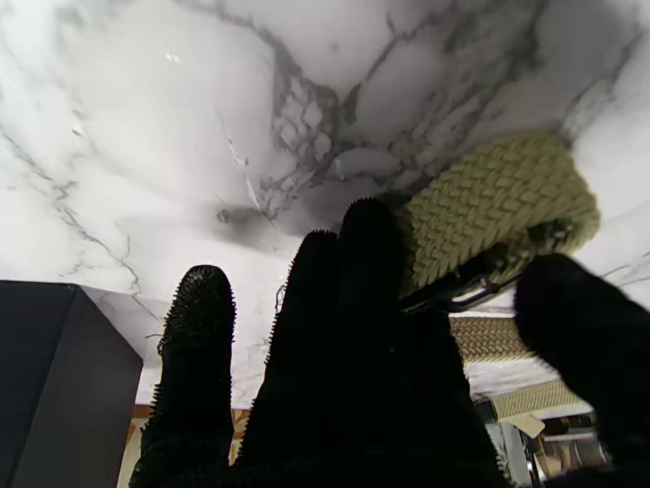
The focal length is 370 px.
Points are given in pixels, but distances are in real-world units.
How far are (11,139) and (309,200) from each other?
0.09 m

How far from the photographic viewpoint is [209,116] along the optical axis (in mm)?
105

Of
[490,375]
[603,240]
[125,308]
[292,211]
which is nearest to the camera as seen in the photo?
[292,211]

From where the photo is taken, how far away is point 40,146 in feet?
0.37

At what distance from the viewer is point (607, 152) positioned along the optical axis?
116mm

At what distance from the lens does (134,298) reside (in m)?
0.20

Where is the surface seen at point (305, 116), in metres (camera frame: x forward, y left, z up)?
(0.105, 0.005, 0.036)

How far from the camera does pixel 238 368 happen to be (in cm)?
33.8

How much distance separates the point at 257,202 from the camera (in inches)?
5.40

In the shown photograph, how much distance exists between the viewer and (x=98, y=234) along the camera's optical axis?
15.2cm

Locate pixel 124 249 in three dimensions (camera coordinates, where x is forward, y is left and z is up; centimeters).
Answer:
(16.3, 8.4, -0.3)

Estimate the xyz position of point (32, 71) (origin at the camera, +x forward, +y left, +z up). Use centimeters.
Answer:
(9.4, 7.0, 4.1)

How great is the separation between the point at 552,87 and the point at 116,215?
5.90 inches

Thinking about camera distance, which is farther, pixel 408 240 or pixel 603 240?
pixel 603 240

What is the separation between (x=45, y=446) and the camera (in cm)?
16.7

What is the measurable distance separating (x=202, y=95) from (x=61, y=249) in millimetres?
107

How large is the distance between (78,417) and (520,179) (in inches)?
9.17

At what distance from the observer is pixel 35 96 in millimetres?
100

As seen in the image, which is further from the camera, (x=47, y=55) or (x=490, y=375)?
(x=490, y=375)

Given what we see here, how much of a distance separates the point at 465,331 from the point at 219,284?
146 millimetres

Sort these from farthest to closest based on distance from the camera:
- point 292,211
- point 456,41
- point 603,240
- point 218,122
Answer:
point 603,240
point 292,211
point 218,122
point 456,41

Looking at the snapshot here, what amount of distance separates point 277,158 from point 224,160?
1.6 cm
